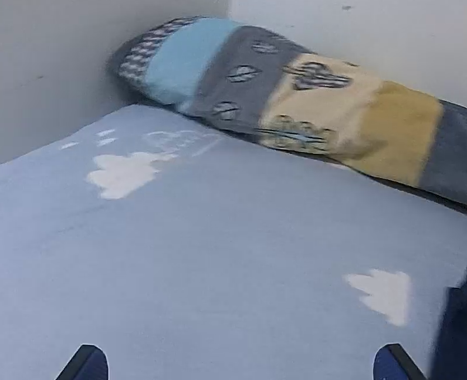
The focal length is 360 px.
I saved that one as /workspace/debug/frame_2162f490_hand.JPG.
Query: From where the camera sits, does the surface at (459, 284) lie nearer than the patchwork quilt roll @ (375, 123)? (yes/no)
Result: yes
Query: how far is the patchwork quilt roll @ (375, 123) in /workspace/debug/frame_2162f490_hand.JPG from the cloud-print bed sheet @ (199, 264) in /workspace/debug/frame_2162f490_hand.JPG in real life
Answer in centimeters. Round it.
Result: It comes to 36cm.
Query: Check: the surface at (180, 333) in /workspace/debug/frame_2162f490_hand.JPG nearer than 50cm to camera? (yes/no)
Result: yes
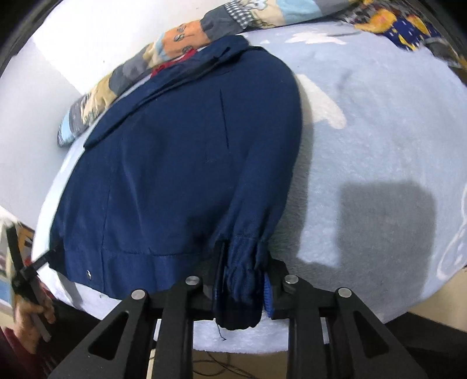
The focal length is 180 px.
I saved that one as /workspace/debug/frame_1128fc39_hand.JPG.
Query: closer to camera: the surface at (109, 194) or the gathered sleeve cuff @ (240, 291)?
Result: It looks like the gathered sleeve cuff @ (240, 291) is nearer.
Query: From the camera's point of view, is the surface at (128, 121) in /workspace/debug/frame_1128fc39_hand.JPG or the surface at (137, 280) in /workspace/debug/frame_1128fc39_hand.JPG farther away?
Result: The surface at (128, 121) in /workspace/debug/frame_1128fc39_hand.JPG, by depth.
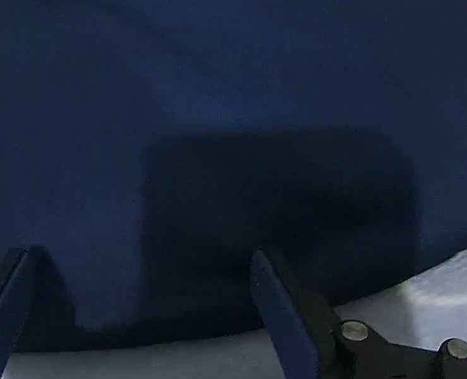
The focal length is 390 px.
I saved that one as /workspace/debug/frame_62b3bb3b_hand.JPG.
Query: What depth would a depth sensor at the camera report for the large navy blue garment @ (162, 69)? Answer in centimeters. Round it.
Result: Close to 14cm.
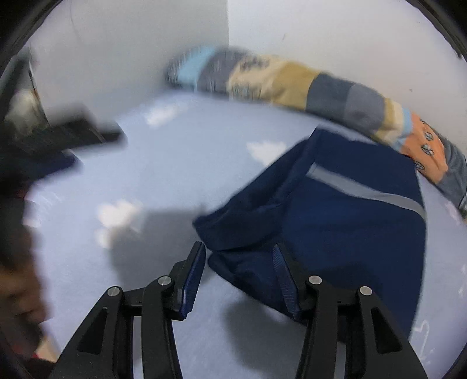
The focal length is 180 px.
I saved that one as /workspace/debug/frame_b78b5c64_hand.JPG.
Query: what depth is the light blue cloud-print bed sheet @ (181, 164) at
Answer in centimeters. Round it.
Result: Roughly 30cm.
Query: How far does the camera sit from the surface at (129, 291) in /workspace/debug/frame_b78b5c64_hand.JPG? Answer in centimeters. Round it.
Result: Depth: 7cm.
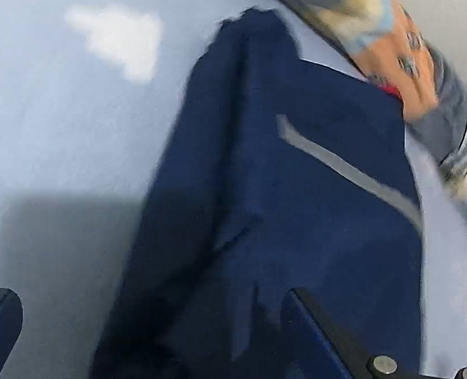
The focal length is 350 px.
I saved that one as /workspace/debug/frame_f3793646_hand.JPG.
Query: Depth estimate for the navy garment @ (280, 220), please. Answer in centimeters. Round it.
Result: Depth: 20cm.
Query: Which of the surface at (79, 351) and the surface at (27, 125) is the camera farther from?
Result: I think the surface at (27, 125).
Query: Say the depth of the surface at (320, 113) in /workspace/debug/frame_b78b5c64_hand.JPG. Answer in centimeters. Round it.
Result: Around 42cm.
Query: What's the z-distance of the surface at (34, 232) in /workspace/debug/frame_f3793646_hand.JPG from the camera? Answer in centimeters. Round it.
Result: Estimated at 14cm.
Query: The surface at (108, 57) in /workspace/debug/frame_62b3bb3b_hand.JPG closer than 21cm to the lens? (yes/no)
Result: yes
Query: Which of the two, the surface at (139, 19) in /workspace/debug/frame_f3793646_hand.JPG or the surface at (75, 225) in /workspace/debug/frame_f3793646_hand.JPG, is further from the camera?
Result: The surface at (139, 19) in /workspace/debug/frame_f3793646_hand.JPG is the more distant one.
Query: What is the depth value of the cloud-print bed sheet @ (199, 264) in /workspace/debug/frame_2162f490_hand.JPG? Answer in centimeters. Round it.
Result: That's 35cm.
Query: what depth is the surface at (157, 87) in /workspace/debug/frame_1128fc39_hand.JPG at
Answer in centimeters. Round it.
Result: I'd say 28cm.
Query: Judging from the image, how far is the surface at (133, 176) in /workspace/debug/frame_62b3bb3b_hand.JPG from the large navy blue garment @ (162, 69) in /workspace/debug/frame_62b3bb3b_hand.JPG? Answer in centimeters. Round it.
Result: About 4cm, straight-line.
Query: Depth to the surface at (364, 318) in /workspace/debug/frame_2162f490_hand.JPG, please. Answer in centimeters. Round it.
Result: Depth: 30cm.
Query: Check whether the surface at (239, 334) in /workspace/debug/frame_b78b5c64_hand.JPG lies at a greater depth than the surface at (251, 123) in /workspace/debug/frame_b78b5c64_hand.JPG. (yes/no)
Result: no
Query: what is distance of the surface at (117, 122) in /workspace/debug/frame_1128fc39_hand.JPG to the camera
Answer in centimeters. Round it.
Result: 30cm.
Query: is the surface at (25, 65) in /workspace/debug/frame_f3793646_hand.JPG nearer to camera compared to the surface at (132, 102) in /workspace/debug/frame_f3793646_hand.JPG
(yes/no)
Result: yes
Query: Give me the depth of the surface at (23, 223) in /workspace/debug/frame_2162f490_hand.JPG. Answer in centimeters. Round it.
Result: Looks like 37cm.
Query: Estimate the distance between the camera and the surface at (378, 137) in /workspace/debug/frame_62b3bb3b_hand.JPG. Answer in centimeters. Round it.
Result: The depth is 14cm.
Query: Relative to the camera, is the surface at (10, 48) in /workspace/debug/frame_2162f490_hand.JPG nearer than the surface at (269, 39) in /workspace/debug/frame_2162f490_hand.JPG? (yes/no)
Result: yes
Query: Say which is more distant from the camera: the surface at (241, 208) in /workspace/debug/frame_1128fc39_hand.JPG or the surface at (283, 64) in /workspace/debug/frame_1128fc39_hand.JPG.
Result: My answer is the surface at (283, 64) in /workspace/debug/frame_1128fc39_hand.JPG.
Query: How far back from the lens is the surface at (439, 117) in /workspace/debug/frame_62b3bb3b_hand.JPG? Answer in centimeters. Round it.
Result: About 14cm.
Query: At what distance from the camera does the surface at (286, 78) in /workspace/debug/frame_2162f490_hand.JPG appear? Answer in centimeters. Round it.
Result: About 58cm.
